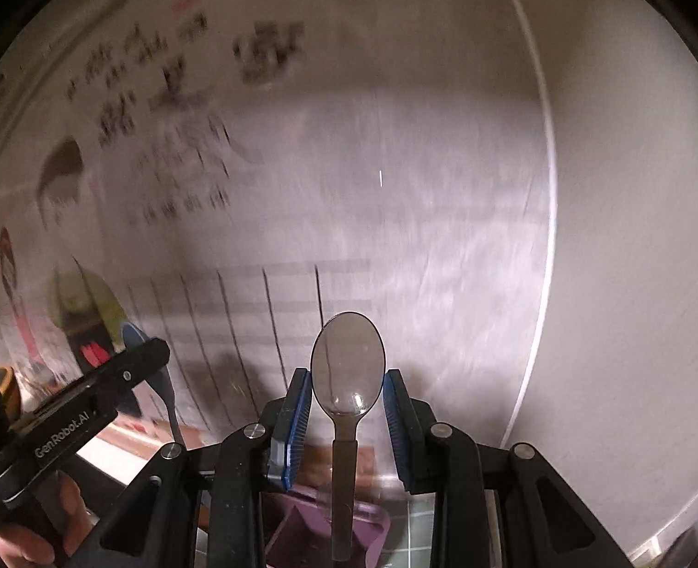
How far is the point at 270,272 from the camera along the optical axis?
208 millimetres

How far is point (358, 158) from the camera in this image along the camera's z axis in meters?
0.177

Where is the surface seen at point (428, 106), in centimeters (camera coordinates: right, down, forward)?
(5.3, -12.1, 16.0)

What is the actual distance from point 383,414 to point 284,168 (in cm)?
22.4

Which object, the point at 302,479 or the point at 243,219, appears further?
the point at 302,479

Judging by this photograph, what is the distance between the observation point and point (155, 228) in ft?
0.670

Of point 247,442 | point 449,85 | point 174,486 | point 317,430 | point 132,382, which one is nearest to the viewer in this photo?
point 174,486

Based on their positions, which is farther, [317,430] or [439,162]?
[317,430]

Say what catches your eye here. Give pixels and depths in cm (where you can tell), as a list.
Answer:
- green tiled mat (410, 548)
- purple organiser (298, 534): 20.3 cm
- blue spoon (164, 387)
- metal spoon (348, 359): 12.9 cm
- white corner wall (625, 267)

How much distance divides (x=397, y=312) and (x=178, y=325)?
0.201 metres

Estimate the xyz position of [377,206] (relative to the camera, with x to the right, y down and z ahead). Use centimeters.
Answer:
(1.9, -5.2, 18.6)

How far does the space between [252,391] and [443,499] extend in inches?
9.37

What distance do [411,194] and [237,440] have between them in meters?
0.171

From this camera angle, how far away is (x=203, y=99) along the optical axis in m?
0.167

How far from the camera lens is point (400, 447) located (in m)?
0.074

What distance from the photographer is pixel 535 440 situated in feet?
0.598

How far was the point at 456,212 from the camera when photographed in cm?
18.2

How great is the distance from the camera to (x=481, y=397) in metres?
0.228
